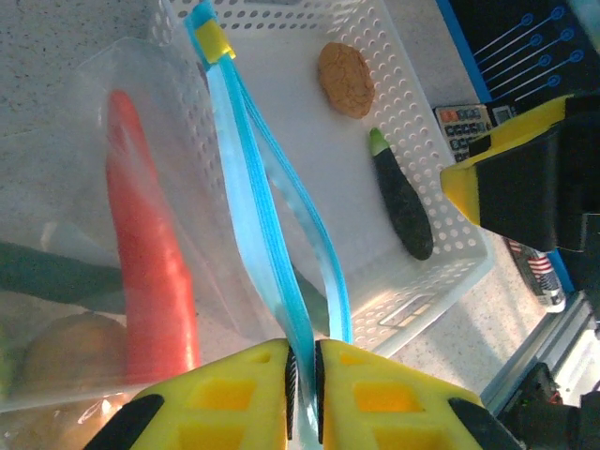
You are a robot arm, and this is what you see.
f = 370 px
**Report the depth value at the zipper at column 253, row 215.
a. 4 cm
b. 9 cm**
b.

**Is the zipper at column 253, row 215 to your left, gripper-wise?
a. Yes
b. No**
a.

**Tell me whether the hand should shift up or down, as the wrist camera sees it, to point at the zipper at column 253, row 215.
a. up
b. down**
a.

